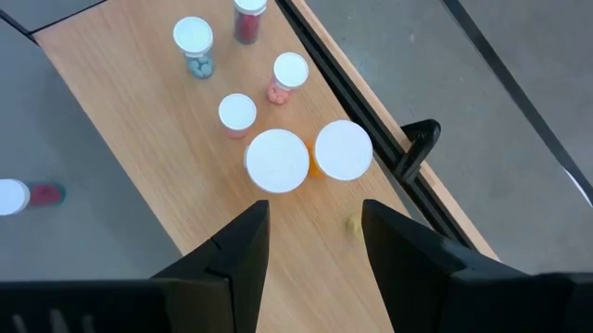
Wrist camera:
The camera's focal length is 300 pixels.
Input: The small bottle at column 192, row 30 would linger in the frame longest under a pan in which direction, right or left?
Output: Left
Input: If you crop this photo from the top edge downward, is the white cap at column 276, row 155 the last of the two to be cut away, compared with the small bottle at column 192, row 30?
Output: Yes
